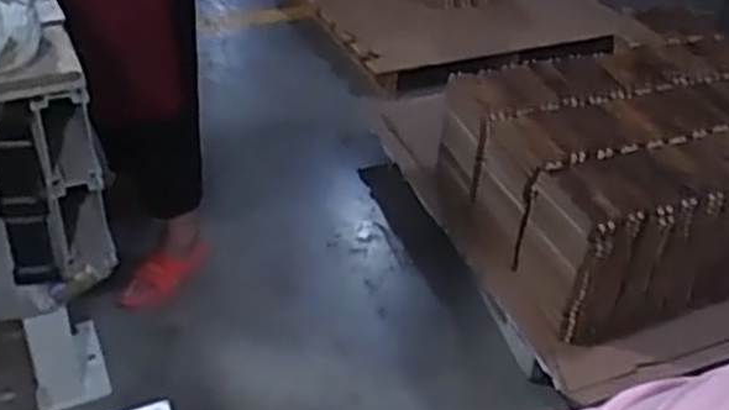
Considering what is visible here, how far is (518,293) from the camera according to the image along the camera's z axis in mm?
1962

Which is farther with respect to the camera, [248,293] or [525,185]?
[248,293]

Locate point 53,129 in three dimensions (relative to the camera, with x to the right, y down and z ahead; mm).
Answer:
(-385, -97, 1148)

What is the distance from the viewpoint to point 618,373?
1.767 metres

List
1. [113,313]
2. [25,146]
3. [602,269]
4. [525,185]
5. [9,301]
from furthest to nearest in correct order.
[113,313], [525,185], [602,269], [9,301], [25,146]

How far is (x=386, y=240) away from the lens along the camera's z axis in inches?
94.94

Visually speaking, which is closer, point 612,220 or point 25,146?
point 25,146

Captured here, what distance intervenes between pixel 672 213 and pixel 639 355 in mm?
316

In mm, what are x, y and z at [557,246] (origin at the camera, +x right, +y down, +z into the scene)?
(403, 87, 1769)

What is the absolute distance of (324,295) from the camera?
220.7 centimetres

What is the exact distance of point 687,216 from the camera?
1.742m

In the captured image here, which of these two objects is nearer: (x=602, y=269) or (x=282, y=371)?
(x=602, y=269)

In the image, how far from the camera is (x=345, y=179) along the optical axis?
101.79 inches

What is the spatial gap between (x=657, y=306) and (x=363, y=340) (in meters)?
0.685

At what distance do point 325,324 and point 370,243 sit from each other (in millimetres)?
336

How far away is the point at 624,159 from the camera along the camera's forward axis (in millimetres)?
1893

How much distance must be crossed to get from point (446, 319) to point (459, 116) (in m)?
0.504

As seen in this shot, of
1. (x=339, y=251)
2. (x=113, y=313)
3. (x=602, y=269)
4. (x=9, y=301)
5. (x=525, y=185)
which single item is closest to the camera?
(x=9, y=301)

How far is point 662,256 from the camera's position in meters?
1.781

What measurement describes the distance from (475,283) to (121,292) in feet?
2.700

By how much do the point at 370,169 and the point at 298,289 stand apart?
1.734 feet

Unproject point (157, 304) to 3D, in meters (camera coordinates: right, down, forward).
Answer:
(-0.474, 0.230, 2.123)

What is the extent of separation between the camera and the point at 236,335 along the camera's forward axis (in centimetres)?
207.6
